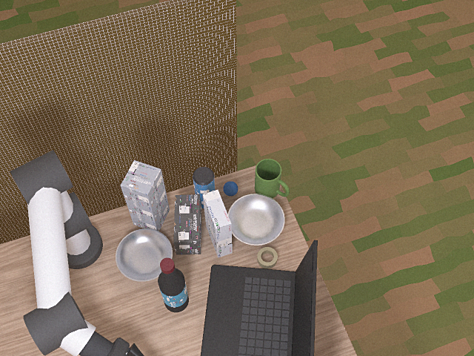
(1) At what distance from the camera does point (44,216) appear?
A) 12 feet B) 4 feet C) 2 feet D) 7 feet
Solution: B
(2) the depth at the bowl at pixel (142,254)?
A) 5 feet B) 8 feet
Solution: A
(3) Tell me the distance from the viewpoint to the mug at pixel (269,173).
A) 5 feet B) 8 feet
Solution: A
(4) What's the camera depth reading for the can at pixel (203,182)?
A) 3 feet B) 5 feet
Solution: B
